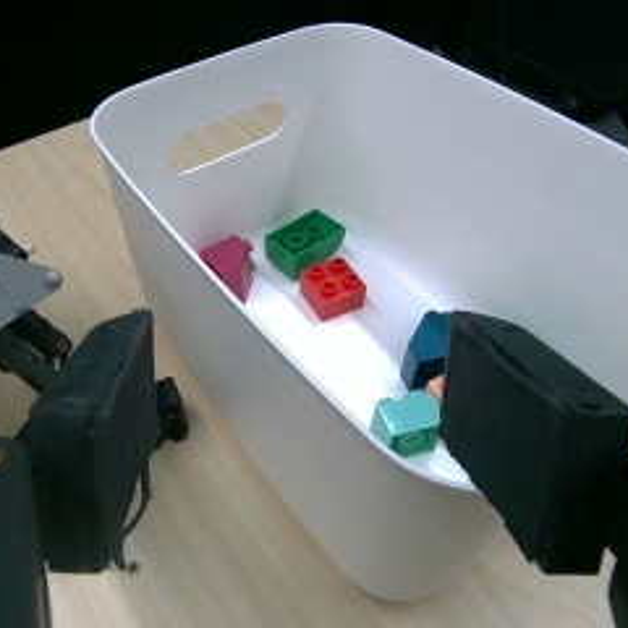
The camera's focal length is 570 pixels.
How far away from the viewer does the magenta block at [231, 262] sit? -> Approx. 14.4in.
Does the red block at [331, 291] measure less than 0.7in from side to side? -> No.
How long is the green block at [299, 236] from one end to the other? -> Approx. 2.1in.
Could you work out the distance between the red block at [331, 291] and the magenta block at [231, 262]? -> Approx. 2.6in.
